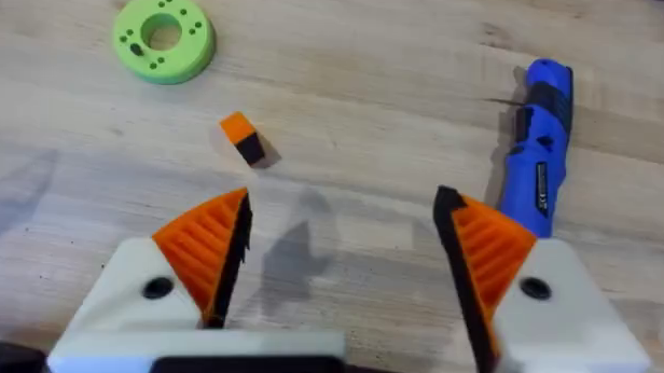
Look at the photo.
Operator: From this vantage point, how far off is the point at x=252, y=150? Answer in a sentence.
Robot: The camera is separated from the point at x=252, y=150 by 33.5 cm.
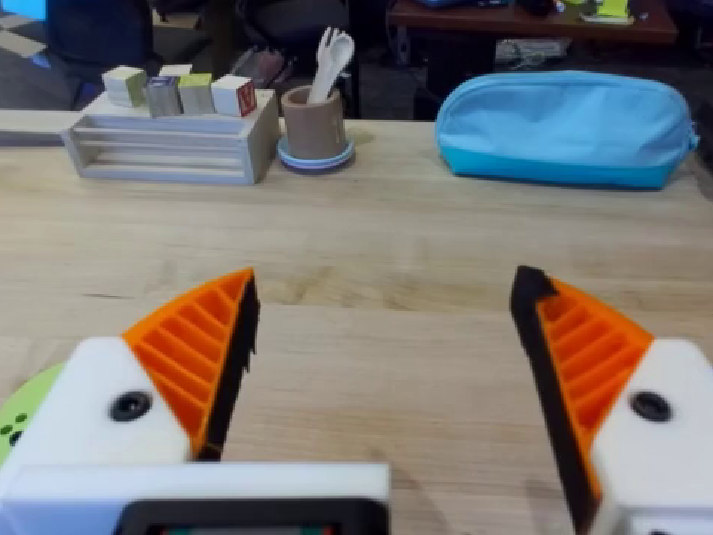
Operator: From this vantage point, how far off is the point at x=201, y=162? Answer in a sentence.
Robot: The camera is separated from the point at x=201, y=162 by 54.6 cm.
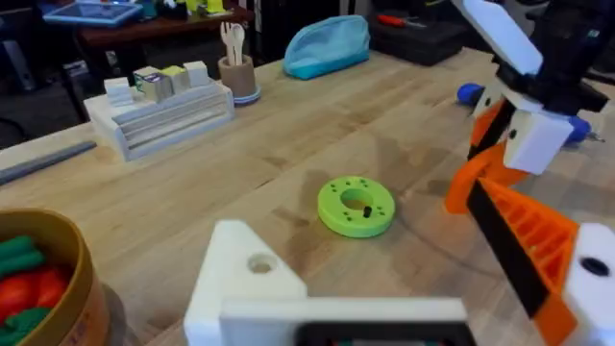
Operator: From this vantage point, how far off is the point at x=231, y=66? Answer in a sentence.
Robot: The camera is separated from the point at x=231, y=66 by 58.1 cm.
